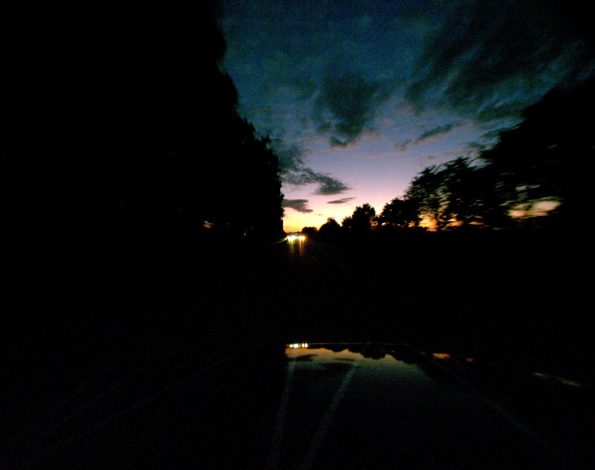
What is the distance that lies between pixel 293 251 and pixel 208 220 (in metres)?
9.30

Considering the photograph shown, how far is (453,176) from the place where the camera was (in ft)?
96.5

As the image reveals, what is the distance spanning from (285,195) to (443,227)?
1017 inches

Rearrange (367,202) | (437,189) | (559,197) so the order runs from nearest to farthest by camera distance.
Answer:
(559,197)
(437,189)
(367,202)

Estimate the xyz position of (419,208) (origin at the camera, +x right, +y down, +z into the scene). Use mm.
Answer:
(18753, -4423, 32313)

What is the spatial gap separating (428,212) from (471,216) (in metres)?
5.26

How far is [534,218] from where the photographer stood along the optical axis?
20.0 meters

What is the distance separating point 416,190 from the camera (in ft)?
100

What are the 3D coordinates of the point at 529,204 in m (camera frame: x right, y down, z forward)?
(22.12, -3.15, 20.03)

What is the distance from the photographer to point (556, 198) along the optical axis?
62.1 feet

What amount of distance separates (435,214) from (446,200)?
7.34ft

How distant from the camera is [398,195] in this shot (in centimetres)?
3708

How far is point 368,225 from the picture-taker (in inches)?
2441

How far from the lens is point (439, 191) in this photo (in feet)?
103

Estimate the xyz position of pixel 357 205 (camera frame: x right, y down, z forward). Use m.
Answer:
(18.56, -9.93, 65.52)

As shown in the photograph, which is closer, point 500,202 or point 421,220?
point 500,202

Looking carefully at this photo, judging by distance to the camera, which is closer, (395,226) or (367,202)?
(395,226)

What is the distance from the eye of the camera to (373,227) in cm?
6608

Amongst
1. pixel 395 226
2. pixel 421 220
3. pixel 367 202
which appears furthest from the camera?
pixel 367 202

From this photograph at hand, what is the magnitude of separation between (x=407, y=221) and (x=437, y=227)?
27.0ft

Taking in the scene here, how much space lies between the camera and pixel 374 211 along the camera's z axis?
2479 inches

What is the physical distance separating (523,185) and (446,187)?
11028mm
